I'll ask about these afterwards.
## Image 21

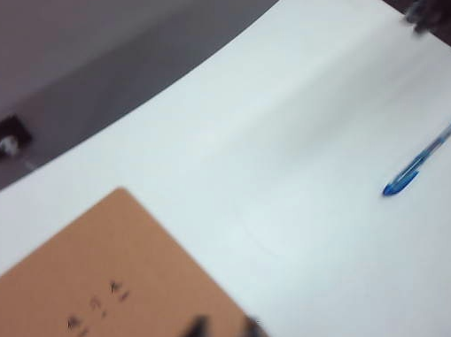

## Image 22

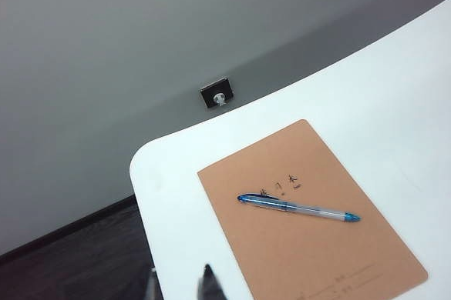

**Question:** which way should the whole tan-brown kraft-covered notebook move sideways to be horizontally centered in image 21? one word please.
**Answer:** Right.

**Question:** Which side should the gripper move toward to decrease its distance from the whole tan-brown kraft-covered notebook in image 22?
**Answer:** Right.

